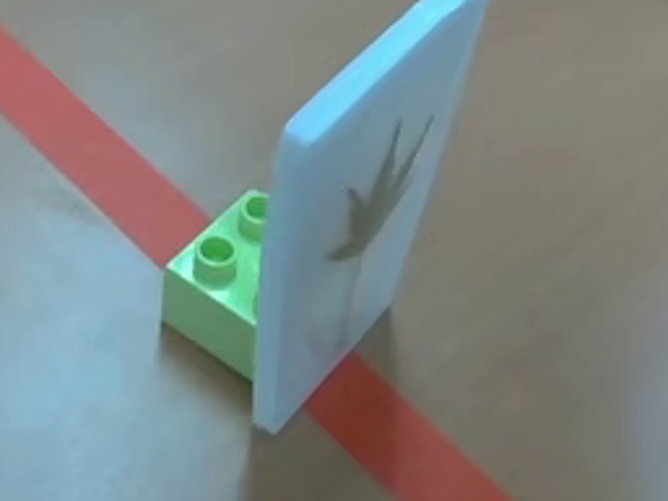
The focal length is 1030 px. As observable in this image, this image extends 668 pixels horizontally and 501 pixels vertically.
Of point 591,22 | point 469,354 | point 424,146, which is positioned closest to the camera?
point 424,146

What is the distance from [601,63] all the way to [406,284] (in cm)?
11.4

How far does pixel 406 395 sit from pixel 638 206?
9.6cm

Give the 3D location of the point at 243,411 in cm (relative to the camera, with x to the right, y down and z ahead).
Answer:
(-2.0, 3.5, 22.1)

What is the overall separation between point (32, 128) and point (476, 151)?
119mm

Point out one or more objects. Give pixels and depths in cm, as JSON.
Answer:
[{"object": "green brick", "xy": [222, 281], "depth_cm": 21.6}, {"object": "leaf card", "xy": [380, 195], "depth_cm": 19.0}]

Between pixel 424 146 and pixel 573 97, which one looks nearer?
pixel 424 146

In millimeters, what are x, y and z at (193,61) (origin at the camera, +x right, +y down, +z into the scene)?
(-39, -53, 286)

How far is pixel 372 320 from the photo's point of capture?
0.790 feet

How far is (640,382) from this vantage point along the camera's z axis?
0.25 metres

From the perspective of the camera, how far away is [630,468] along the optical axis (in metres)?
0.23

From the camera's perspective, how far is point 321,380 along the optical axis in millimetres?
228

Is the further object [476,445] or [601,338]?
[601,338]

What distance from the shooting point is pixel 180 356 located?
0.23 meters

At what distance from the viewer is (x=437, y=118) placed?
7.69 inches

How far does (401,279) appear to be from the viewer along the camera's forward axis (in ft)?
0.83

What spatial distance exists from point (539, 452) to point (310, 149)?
0.375 feet

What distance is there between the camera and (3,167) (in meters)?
0.25
